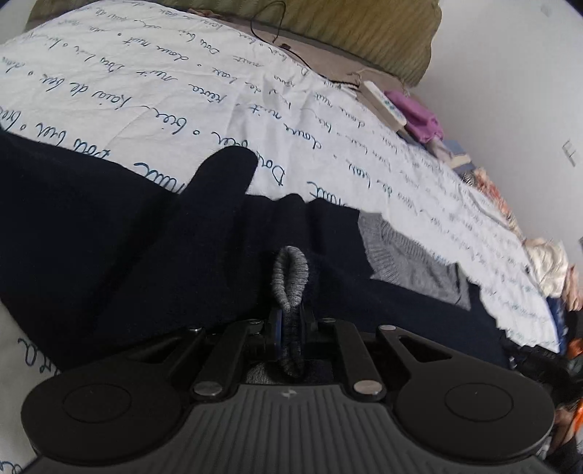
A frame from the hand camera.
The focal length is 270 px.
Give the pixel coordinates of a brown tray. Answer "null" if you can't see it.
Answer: null
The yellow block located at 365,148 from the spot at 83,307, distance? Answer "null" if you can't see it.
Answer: null
Where in the image do you see the dark garment, and how far from the camera (in millimeters)? Answer "null" if you can't see it.
Answer: 109,233, 124 mm
